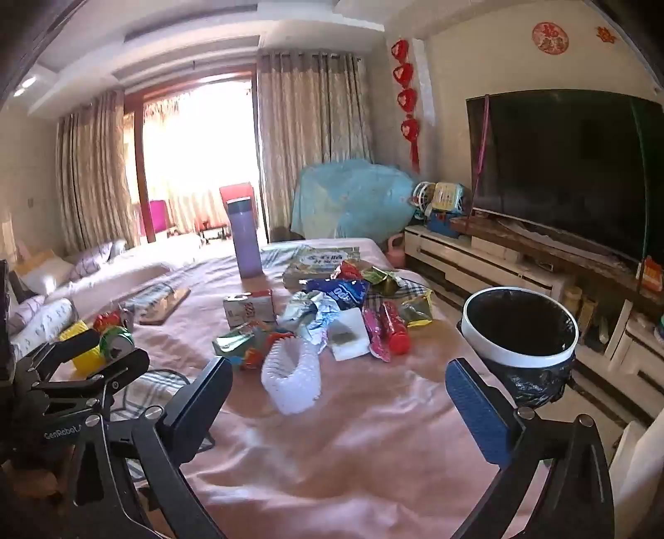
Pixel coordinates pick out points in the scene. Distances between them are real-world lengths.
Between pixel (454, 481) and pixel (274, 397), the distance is 18.3 cm.
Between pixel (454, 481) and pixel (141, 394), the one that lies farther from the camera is pixel (141, 394).
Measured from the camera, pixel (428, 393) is 24.7 cm away.
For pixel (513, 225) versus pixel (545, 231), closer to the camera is pixel (545, 231).
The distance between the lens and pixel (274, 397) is 22.8 cm.
